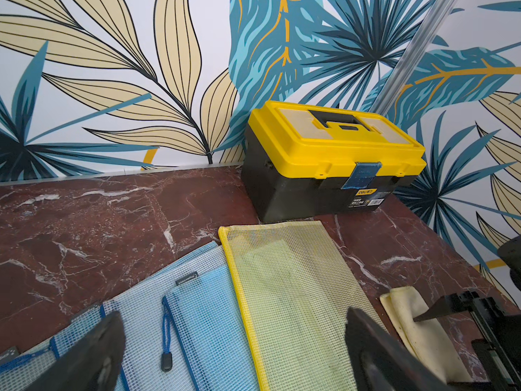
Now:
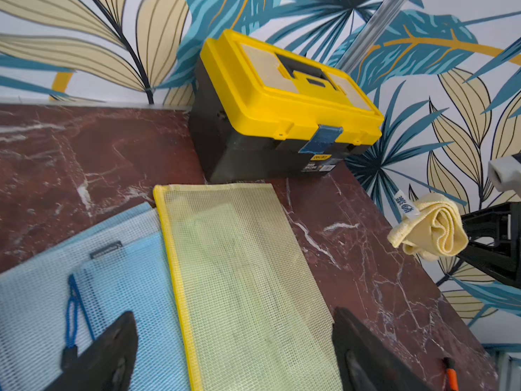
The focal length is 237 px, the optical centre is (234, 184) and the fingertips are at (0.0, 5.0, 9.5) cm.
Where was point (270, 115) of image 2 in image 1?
[310, 160]
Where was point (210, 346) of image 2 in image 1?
[277, 366]
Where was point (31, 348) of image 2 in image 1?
[141, 350]
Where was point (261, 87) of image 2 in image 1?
[299, 139]
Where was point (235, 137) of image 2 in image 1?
[282, 181]
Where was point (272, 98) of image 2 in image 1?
[309, 146]
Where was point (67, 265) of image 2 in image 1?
[160, 289]
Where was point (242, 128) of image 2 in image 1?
[287, 172]
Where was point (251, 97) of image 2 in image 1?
[292, 147]
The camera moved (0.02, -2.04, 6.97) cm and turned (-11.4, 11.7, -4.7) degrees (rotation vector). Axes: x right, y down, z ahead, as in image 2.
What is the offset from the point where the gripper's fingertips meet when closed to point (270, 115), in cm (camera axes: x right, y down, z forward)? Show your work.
Same point in image 1: (310, 160)
Lens distortion: small
Without the rotation = (310, 160) rotated by (11.4, -11.7, 4.7) degrees = (265, 117)
Parallax in x = 265 - 270 = -5 px, too small to triangulate
Estimated depth ≈ 31.3 cm
Right of the camera ≈ 4.7 cm
Down from the camera ≈ -8.5 cm
From the fingertips = (right, down, depth) - fingertips = (4.7, -8.5, 31.3) - (0.0, 5.0, 9.5) = (4.7, -13.5, 21.8) cm
Would closing now pinch that exact spot? no
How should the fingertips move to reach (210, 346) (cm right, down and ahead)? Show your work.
Same point in image 1: (277, 366)
Lens distortion: small
Without the rotation = (277, 366) rotated by (11.4, -11.7, 4.7) degrees = (215, 300)
Parallax in y = 300 - 346 = -46 px
Pixels from centre = 300 - 184 = 116 px
Depth = (focal length · move down - pixels from centre · move ahead) / parallax = (237 · (-2.04) - 116 · 6.97) / (-46) = (-483.48 - 808.52) / (-46) = -1292 / (-46) = 28.1 cm
Right of the camera ≈ -2.9 cm
Down from the camera ≈ 18.1 cm
From the fingertips = (right, down, depth) - fingertips = (-2.9, 18.1, 28.1) - (0.0, 5.0, 9.5) = (-2.9, 13.1, 18.6) cm
Would closing now pinch that exact spot? no
